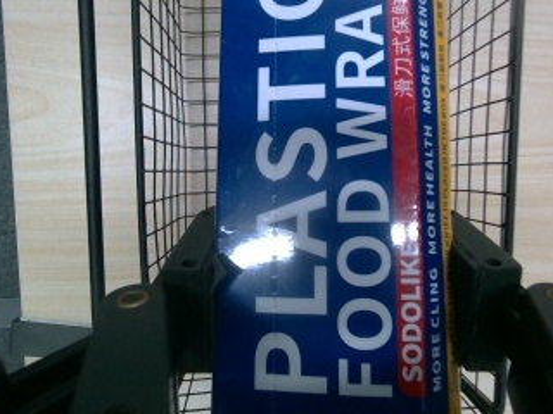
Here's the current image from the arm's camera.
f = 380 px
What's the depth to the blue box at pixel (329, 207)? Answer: 2.8 inches
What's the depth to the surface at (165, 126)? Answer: 8.2 inches
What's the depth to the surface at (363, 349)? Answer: 2.6 inches
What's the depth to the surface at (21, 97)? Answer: 8.8 inches
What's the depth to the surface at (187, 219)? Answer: 9.0 inches
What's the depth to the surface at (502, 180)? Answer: 9.0 inches
